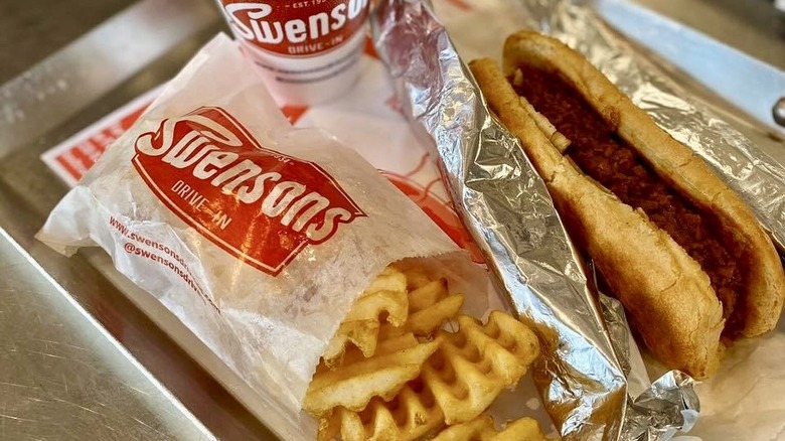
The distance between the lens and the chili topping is 416 mm.
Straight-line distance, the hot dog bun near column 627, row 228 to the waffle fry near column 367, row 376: 108 mm.
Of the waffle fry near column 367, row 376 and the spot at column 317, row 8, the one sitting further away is the spot at column 317, row 8.
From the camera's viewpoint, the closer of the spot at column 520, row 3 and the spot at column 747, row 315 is the spot at column 747, row 315.
